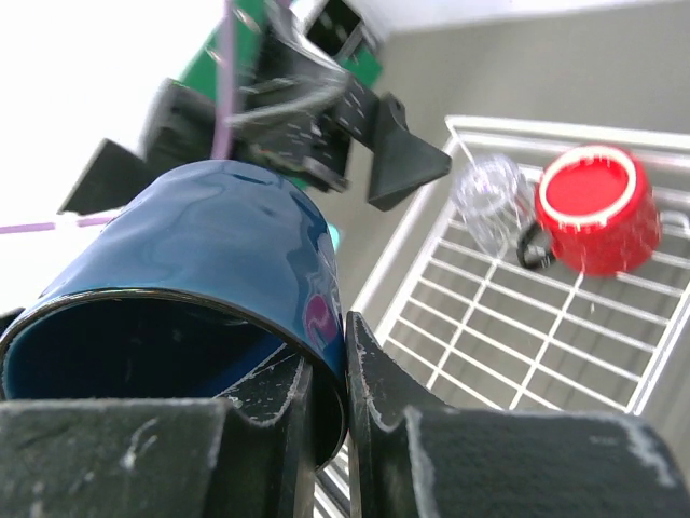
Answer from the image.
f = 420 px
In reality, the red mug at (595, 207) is 9.7 centimeters wide.
